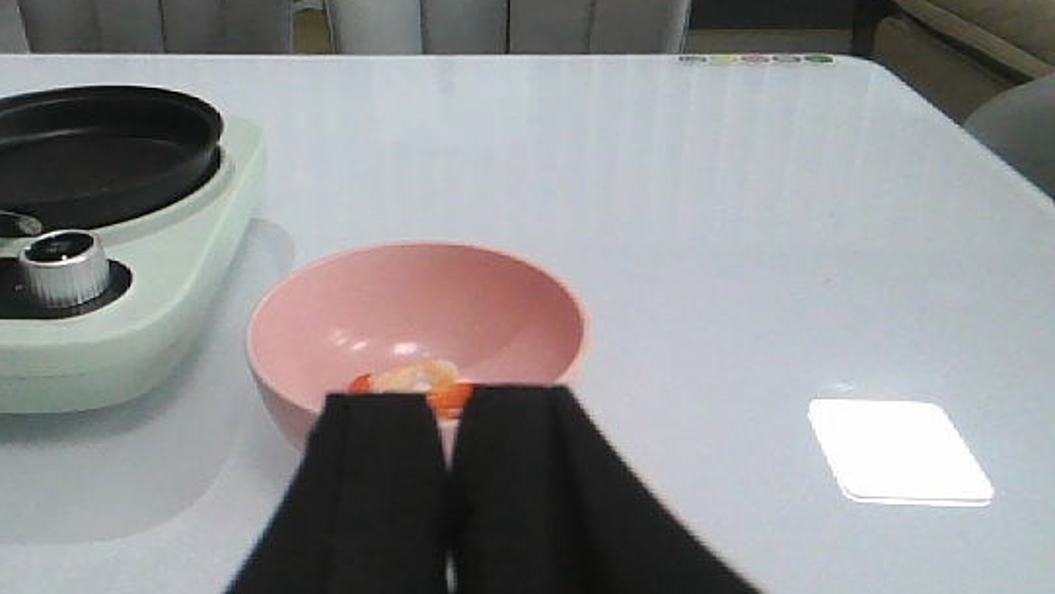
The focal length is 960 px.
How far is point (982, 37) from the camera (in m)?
1.36
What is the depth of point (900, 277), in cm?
51.5
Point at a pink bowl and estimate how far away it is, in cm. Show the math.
Pixel: (382, 308)
Edge pixels: (251, 366), (567, 289)
Span in the image = sqrt((567 - 251)^2 + (366 - 289)^2) = 325 px
Physical span: about 13.1 cm
Distance = focal length * physical span / span in the image = 960 * 13.1 / 325 = 38.7 cm
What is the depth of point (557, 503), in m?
0.09
